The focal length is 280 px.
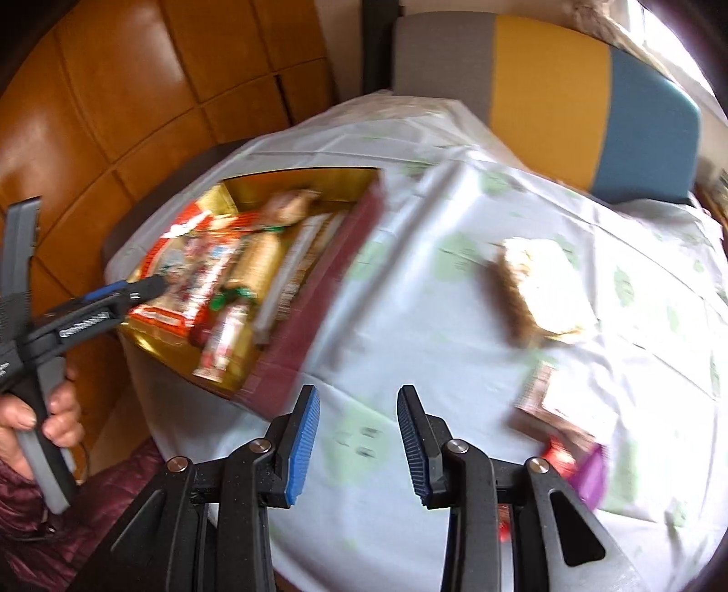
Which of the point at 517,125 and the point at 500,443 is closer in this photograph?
the point at 500,443

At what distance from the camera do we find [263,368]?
158 mm

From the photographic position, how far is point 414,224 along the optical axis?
0.932 feet

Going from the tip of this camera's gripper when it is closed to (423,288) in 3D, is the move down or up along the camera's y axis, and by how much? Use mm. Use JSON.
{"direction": "up", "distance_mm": 61}

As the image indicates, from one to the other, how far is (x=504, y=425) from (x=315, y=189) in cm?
33.4

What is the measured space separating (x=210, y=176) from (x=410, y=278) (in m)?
0.56

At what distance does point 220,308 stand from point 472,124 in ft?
2.57

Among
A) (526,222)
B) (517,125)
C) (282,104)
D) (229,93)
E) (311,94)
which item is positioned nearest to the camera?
(526,222)

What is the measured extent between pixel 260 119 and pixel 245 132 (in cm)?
9.5

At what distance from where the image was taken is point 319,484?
0.16m

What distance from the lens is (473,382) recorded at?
0.19m

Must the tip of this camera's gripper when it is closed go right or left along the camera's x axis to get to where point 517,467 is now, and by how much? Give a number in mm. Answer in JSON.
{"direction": "right", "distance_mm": 48}

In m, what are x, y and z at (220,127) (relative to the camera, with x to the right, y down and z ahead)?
(-0.523, -0.722, 0.783)

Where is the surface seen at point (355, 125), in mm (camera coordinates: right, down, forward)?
(-7, -400, 484)

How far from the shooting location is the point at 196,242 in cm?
33.1

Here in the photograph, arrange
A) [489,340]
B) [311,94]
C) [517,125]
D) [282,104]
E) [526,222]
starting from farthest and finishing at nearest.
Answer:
[311,94] > [282,104] > [517,125] > [526,222] > [489,340]

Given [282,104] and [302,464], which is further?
[282,104]

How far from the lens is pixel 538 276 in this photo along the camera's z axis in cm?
20.7

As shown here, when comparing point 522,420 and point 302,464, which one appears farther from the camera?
point 522,420

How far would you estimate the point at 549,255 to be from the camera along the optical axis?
217 mm

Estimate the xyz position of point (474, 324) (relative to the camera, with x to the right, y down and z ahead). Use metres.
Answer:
(0.094, 0.005, 0.214)

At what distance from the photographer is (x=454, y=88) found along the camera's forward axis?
63.6 cm

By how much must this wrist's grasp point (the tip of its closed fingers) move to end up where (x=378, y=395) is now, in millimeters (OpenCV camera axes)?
(13, 19, 64)

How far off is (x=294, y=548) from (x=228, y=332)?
0.18 metres

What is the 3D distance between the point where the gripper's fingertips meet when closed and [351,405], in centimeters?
6.8

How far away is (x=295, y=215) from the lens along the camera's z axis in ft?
1.02

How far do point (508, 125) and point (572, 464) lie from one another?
0.91m
